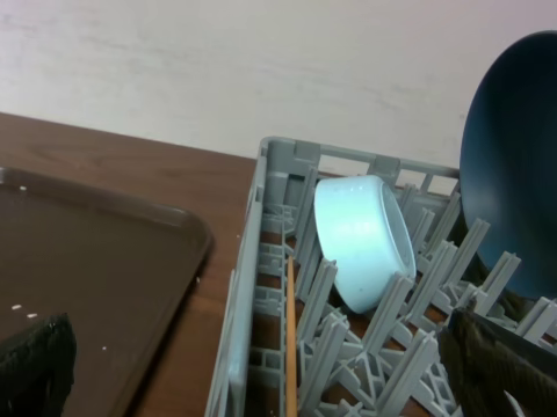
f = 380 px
1. Looking from the camera, how much further away is the point at column 514, row 272 than the point at column 159, row 366?
[1] 2.1 cm [2] 6.7 cm [3] 3.7 cm
2
2. Looking from the camera, how much further away is the point at column 465, row 82 than the point at column 80, row 254?
[1] 5.3 cm [2] 10.6 cm [3] 21.2 cm
3
3. Is the camera more than 20 cm away from the point at column 448, row 114?
[1] Yes [2] No
1
